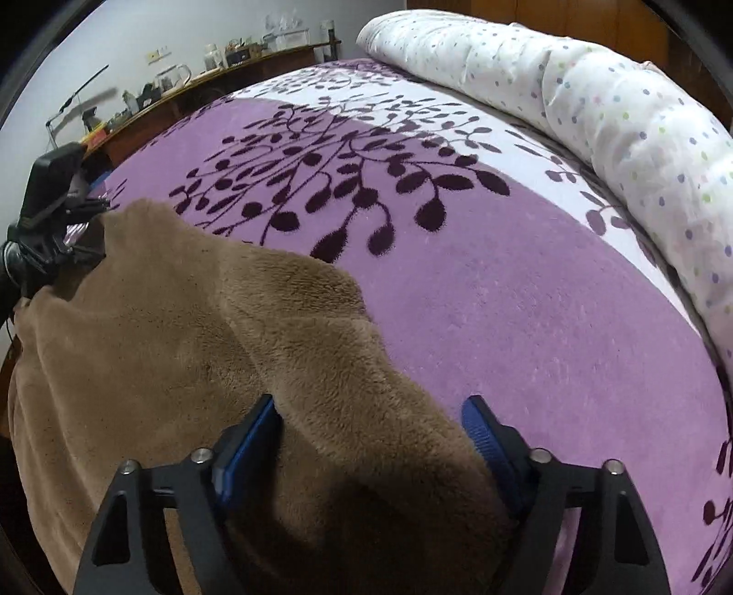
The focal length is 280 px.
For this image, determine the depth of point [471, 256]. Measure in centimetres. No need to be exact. 14
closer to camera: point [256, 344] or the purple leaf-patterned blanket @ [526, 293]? point [256, 344]
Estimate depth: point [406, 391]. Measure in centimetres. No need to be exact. 8
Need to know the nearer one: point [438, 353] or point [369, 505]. point [369, 505]
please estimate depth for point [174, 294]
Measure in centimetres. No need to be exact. 13
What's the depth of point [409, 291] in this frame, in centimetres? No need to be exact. 13
